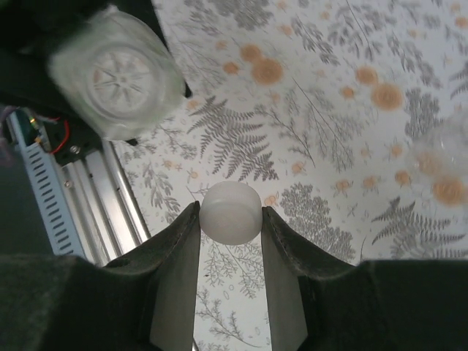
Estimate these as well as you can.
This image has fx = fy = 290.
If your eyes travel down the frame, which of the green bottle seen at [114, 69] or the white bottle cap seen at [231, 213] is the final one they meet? The white bottle cap.
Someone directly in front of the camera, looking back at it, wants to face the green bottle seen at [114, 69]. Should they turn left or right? Right.
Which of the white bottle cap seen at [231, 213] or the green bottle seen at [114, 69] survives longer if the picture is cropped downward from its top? The white bottle cap.
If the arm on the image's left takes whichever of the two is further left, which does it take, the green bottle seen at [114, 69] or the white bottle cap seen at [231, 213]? The green bottle.
